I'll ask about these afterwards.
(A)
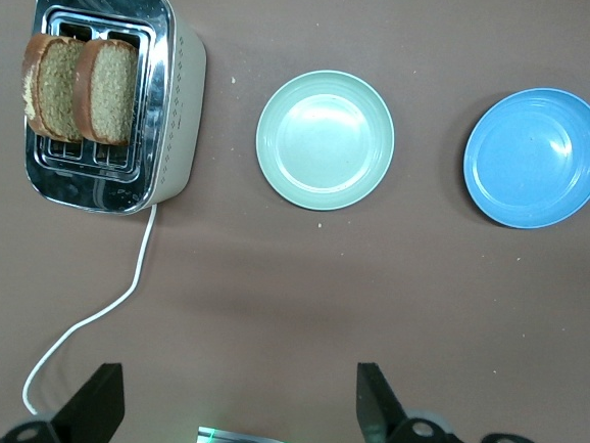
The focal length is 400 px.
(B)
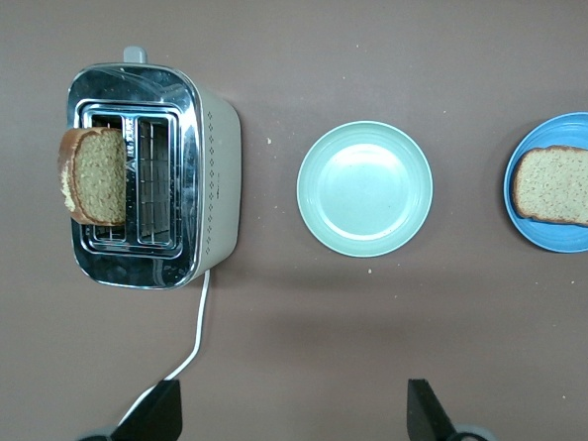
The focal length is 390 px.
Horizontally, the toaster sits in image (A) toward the left.
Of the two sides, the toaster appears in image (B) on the left.
